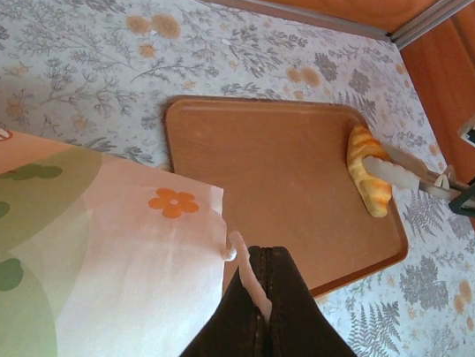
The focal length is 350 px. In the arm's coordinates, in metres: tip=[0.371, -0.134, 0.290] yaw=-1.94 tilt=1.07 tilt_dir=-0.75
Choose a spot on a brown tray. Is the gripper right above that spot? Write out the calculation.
Brown tray: at (275, 154)
Going straight down, the gripper lands at: (85, 307)
Gap right in the picture: about 0.202 m
Gap up in the picture: about 0.204 m
Picture right, in the arm's axes = (cos(yaw), sin(yaw)) = (cos(-1.94), sin(-1.94)) = (-0.361, -0.933)
Picture up, in the arm's axes = (-sin(yaw), cos(yaw)) = (0.933, -0.361)
Move = gap right * picture right + gap up * picture up = 0.202 * (-0.361, -0.933) + 0.204 * (0.933, -0.361) = (0.117, -0.262) m
Goal = tip + move = (0.371, -0.134) + (0.117, -0.262) = (0.488, -0.396) m
Distance to move = sqrt(0.117^2 + (-0.262)^2) = 0.287 m
Lined up (within 0.02 m)? 0.287 >= 0.02, so no
